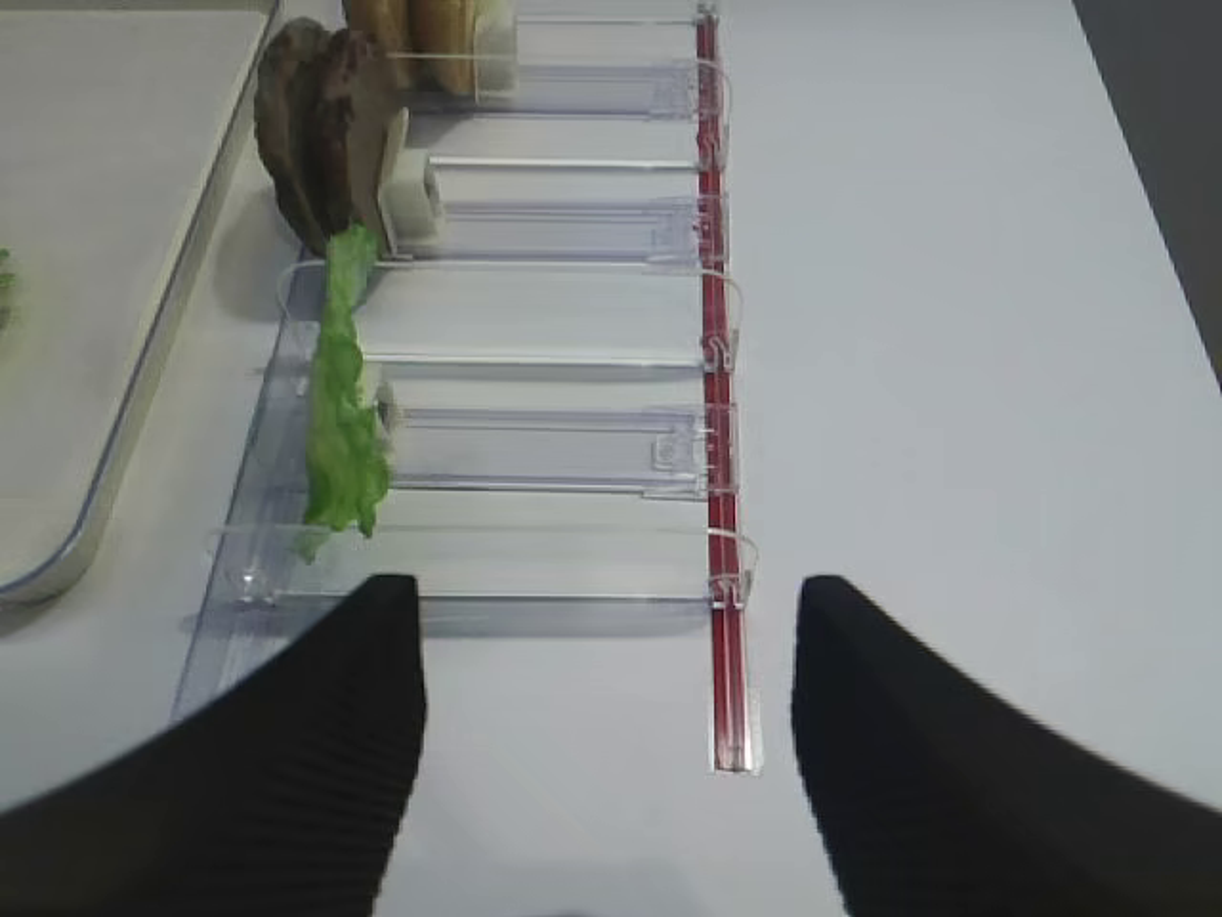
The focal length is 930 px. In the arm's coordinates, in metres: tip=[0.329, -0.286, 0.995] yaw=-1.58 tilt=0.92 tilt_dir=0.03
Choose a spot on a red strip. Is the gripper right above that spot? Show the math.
Red strip: at (732, 705)
Where the gripper would land: (637, 834)
Gap right in the picture ≈ 0.032 m
Gap up in the picture ≈ 0.039 m
Picture right, in the arm's axes = (cos(yaw), sin(yaw)) = (cos(-1.58), sin(-1.58)) = (-0.009, -1.000)
Picture up, in the arm's axes = (-sin(yaw), cos(yaw)) = (1.000, -0.009)
Move = gap right · picture right + gap up · picture up = 0.032 · (-0.009, -1.000) + 0.039 · (1.000, -0.009) = (0.039, -0.032) m
New position = tip + move = (0.329, -0.286) + (0.039, -0.032) = (0.368, -0.318) m
Length of the move = √(0.039² + (-0.032)²) = 0.050 m
Lined up (within 0.02 m)? 0.050 ≥ 0.02, so no
